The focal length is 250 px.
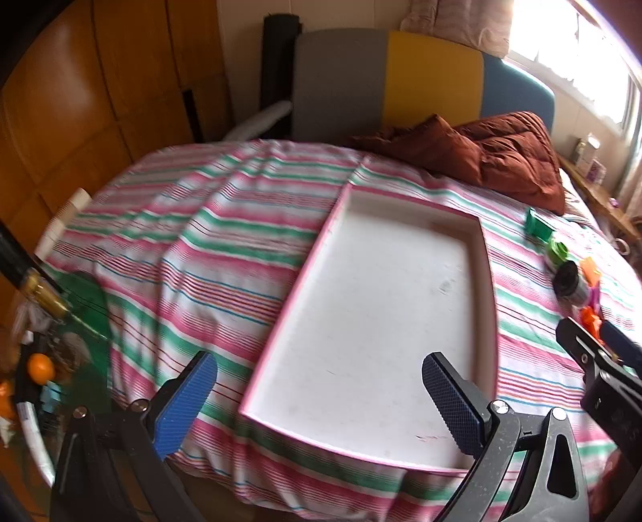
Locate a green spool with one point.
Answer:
(538, 226)

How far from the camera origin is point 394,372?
19.5 centimetres

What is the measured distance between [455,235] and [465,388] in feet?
0.893

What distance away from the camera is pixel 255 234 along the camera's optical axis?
312mm

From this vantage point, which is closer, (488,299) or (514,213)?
(488,299)

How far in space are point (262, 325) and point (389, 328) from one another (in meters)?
0.121

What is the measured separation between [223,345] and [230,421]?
7.3 centimetres

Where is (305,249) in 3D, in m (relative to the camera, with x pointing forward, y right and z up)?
(0.290, -0.015, 0.037)

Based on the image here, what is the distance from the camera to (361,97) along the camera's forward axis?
75.1 centimetres

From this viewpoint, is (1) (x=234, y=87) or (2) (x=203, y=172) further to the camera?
(1) (x=234, y=87)

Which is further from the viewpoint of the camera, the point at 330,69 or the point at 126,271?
the point at 330,69

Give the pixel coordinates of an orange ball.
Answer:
(40, 368)

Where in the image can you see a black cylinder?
(569, 278)

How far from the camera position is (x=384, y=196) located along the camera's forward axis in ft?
1.019

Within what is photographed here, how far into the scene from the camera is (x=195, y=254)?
0.298 m

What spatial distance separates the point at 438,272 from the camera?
25.6cm

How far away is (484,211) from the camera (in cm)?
33.8

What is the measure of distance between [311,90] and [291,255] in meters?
0.889

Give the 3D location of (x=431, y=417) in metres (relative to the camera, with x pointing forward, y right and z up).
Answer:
(0.166, 0.094, -0.114)

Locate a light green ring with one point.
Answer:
(556, 250)

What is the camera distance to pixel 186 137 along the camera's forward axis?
0.913 m
